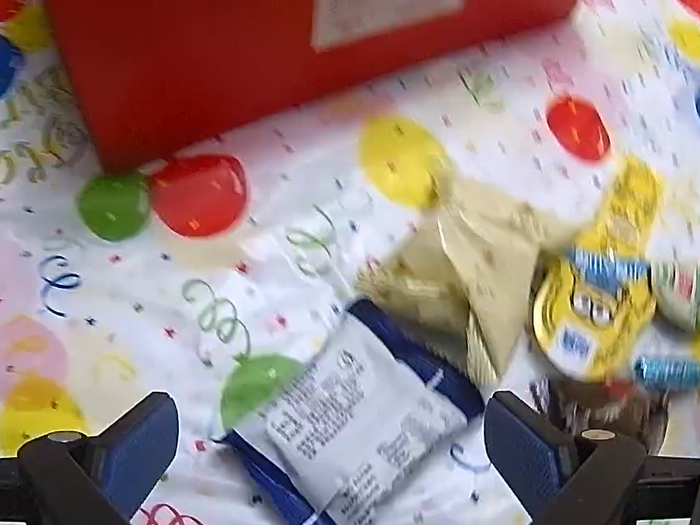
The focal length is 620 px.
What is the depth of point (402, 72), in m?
0.302
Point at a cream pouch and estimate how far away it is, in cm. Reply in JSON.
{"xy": [464, 258], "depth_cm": 21.1}
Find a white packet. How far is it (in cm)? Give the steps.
Pixel: (364, 432)
Edges: (297, 377), (406, 483)
Size in the image = √((406 − 297)² + (483 − 377)²) = 152 px
Actual size ≈ 5.3 cm
Distance from the camera = focal length × actual size / size in the image = 620 × 5.3 / 152 = 21.6 cm
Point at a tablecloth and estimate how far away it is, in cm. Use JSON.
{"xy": [25, 283], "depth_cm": 23.7}
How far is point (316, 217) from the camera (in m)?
0.260
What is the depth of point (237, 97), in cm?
25.8
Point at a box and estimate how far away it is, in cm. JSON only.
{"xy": [306, 2], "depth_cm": 22.8}
